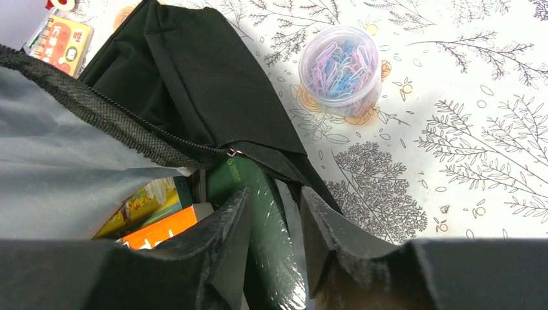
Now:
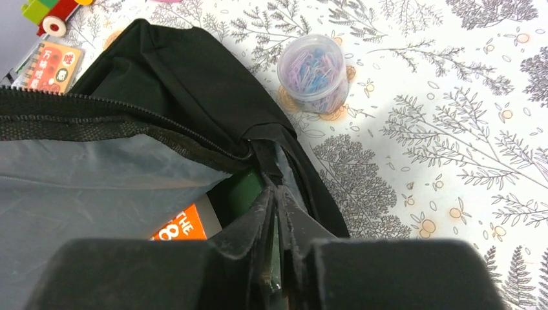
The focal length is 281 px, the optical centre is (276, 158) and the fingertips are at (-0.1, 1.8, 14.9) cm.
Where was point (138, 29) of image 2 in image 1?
[146, 8]
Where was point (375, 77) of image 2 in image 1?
[414, 76]
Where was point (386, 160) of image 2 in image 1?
[418, 177]
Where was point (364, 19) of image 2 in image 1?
[408, 2]
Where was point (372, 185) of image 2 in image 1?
[400, 204]
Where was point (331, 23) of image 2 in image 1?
[366, 6]
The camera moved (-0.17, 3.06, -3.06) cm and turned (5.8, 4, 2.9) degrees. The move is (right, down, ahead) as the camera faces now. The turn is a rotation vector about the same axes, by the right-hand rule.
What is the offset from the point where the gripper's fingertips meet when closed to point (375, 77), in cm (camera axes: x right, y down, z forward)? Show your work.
Same point in image 1: (414, 76)
Lens distortion: small
With the camera's turn undone = (414, 76) rotated by (-5.8, -4, -2.9) degrees = (384, 102)
Parallax in y = 102 - 77 = 25 px
Pixels from centre = 102 - 158 = -56 px
Depth = (focal length * move down - pixels from centre * move ahead) / parallax = (281 * 3.06 - (-56) * (-3.06)) / 25 = (859.86 - 171.36) / 25 = 688.5 / 25 = 27.5 cm
Right of the camera = (x - centre x) * depth / focal length = (375 - 276) * 27.5 / 281 = 9.7 cm
Down from the camera = (y - centre y) * depth / focal length = (77 - 158) * 27.5 / 281 = -7.9 cm
From the fingertips = (right, down, depth) - fingertips = (9.7, -7.9, 27.5) - (-0.1, 1.8, 14.9) = (9.8, -9.7, 12.6) cm
If I closed now, would that point be between the fingertips? no
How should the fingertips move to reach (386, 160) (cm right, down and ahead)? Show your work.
Same point in image 1: (418, 177)
Lens distortion: small
With the camera's turn undone = (418, 177) rotated by (-5.8, -4, -2.9) degrees = (397, 198)
Parallax in y = 198 - 160 = 38 px
Pixels from centre = 198 - 158 = 40 px
Depth = (focal length * move down - pixels from centre * move ahead) / parallax = (281 * 3.06 - 40 * (-3.06)) / 38 = (859.86 - (-122.4)) / 38 = 982.26 / 38 = 25.8 cm
Right of the camera = (x - centre x) * depth / focal length = (386 - 276) * 25.8 / 281 = 10.1 cm
Down from the camera = (y - centre y) * depth / focal length = (160 - 158) * 25.8 / 281 = 0.2 cm
From the fingertips = (right, down, depth) - fingertips = (10.1, 0.2, 25.8) - (-0.1, 1.8, 14.9) = (10.2, -1.6, 10.9) cm
If I closed now, would that point be between the fingertips? no
